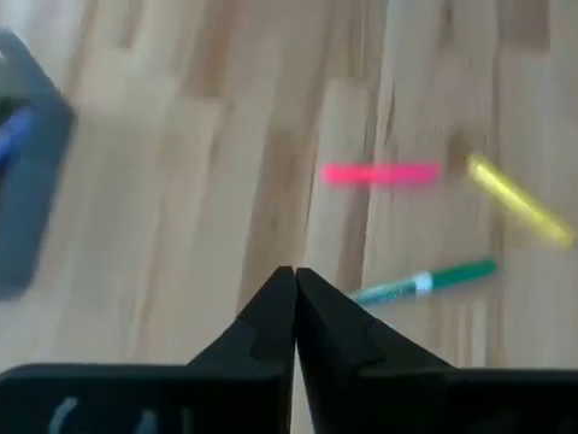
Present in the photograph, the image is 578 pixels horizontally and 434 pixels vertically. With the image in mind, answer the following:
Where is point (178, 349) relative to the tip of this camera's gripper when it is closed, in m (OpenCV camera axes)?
(-0.083, 0.076, 0.168)

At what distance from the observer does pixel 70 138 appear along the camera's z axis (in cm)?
32.4

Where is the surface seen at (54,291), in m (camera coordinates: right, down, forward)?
(-0.183, 0.058, 0.291)

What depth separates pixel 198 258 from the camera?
0.295 metres

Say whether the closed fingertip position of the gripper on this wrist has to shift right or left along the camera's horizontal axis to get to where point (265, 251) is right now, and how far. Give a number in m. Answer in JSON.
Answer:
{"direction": "left", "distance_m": 0.021}

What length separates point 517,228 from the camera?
0.293 m

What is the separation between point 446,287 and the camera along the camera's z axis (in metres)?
0.282

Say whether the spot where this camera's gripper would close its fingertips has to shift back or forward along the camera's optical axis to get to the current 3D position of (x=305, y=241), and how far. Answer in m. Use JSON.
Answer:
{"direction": "forward", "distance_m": 0.186}

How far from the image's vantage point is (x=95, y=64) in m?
0.345

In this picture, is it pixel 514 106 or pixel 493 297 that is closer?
pixel 493 297

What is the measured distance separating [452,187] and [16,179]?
318mm

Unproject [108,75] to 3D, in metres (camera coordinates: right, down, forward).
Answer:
(-0.163, -0.128, 0.341)

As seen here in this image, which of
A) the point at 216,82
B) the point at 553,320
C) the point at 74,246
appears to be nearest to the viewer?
the point at 553,320

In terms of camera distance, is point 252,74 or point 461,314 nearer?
point 461,314

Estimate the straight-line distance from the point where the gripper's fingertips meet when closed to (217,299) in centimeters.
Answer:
19.0

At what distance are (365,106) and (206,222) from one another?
0.523ft

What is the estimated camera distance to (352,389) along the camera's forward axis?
61 millimetres

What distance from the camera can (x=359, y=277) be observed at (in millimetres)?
287

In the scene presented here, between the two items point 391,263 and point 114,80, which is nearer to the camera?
point 391,263

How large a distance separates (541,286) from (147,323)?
11.15 inches

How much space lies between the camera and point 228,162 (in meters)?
0.315

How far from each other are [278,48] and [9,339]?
1.056 ft

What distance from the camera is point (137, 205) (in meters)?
0.308

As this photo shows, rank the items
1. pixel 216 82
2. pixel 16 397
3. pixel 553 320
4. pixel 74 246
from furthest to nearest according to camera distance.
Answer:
1. pixel 216 82
2. pixel 74 246
3. pixel 553 320
4. pixel 16 397

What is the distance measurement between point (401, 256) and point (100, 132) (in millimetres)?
268

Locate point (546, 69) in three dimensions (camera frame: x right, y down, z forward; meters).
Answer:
(0.207, -0.119, 0.327)

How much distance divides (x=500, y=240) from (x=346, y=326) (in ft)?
0.858
